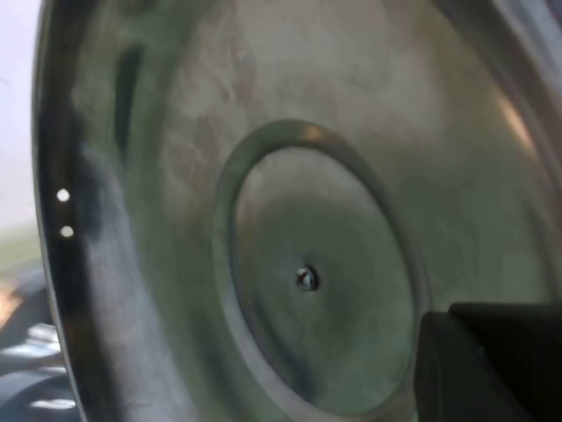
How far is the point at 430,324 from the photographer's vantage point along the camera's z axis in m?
0.103

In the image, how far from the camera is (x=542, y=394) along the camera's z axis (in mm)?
93

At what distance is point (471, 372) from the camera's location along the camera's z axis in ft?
0.276

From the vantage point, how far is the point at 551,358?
0.092m

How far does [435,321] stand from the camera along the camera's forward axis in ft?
0.344

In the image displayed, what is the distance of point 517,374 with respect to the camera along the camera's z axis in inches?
4.02

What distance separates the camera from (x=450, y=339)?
9.6 centimetres

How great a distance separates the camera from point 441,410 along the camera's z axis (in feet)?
0.246
